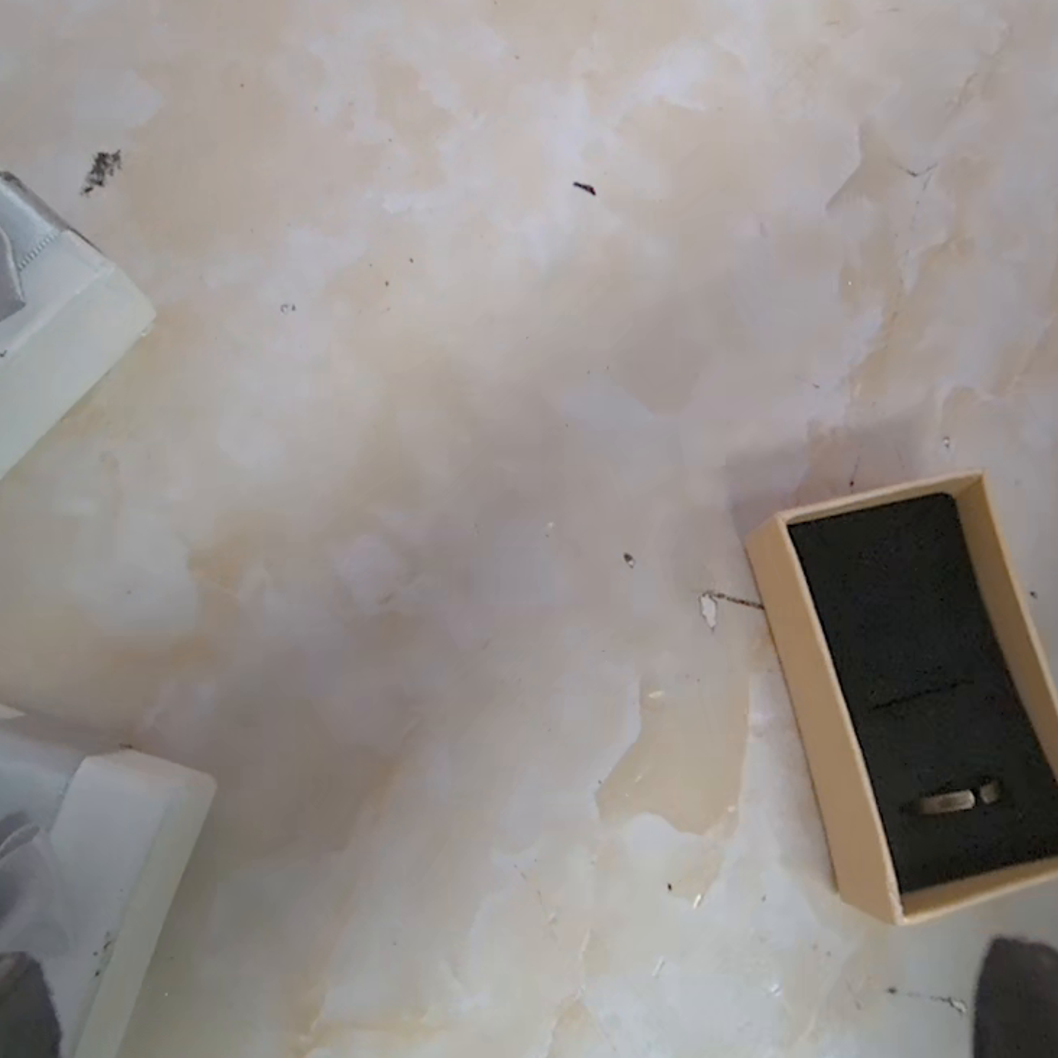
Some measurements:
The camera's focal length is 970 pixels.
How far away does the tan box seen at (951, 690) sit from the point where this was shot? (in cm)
Approx. 20.7 centimetres
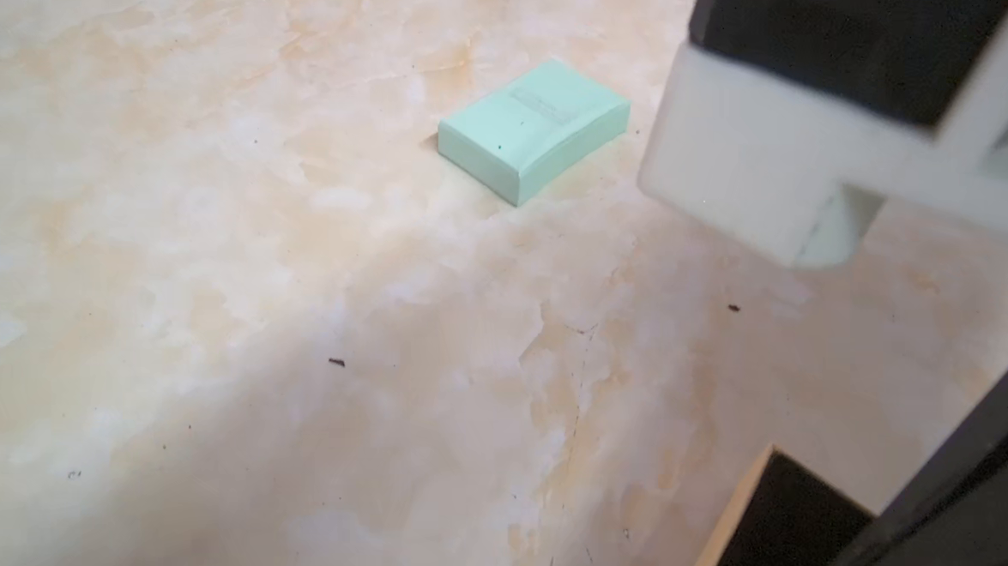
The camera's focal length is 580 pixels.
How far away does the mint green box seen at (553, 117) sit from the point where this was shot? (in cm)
Approx. 26.5 centimetres
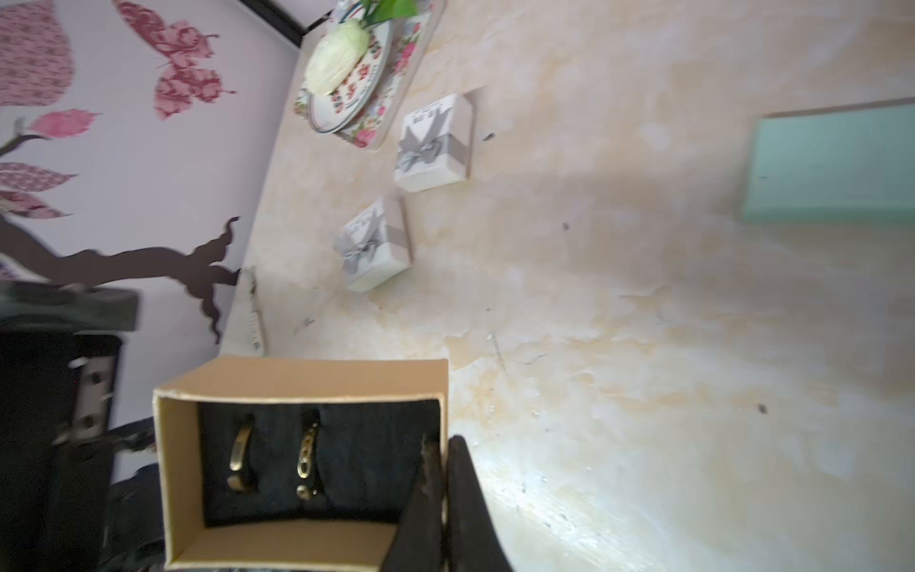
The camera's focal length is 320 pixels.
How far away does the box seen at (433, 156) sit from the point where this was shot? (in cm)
Approx. 30.0 centimetres
